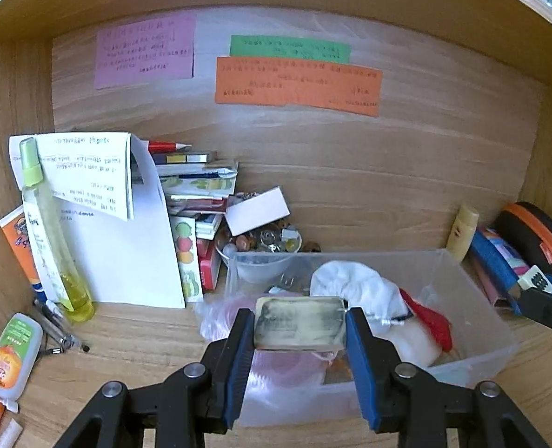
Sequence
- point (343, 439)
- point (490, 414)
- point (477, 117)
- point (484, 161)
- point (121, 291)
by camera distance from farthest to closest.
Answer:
point (484, 161) > point (477, 117) > point (121, 291) > point (343, 439) > point (490, 414)

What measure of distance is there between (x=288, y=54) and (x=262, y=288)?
28.6cm

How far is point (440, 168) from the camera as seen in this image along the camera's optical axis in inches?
14.88

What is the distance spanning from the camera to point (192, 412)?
0.06 m

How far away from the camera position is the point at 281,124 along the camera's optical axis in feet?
1.16

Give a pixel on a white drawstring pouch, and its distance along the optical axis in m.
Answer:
(358,283), 0.207 m

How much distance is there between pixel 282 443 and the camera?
18.5 centimetres

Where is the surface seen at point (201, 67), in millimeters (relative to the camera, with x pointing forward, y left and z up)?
(312, 96, 196)

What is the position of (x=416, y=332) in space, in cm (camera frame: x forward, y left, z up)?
(21.3, -12.1, -9.4)

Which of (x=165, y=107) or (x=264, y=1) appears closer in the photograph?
(x=264, y=1)

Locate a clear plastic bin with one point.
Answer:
[479,316]

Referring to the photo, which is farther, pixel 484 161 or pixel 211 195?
pixel 484 161

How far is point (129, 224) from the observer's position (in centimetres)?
26.9

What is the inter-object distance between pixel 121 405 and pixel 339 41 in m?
0.38

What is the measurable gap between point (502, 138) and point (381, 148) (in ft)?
0.75

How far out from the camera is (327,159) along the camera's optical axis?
375mm

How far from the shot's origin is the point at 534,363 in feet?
0.72

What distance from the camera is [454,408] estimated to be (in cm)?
5.4

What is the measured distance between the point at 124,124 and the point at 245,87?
6.82 inches
